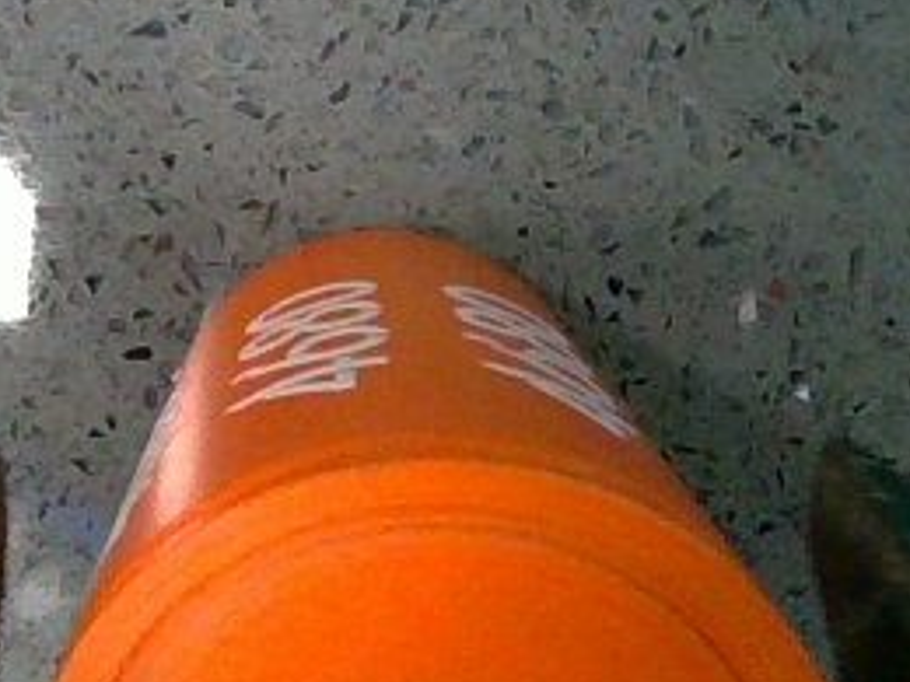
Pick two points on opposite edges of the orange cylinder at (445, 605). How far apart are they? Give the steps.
True span ≈ 3.6 cm
Edge pixels: (89, 605), (775, 605)
Span in pixels = 775 - 89 = 686 px
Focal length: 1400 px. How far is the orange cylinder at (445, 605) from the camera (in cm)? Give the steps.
Distance = focal length * true span / span in pixels = 1400 * 3.6 / 686 = 7.3 cm
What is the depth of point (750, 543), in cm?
15.1
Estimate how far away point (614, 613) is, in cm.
7.1
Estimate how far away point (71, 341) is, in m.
0.151
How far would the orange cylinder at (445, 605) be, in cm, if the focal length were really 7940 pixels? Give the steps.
Distance = focal length * true span / span in pixels = 7940 * 3.6 / 686 = 41.7 cm
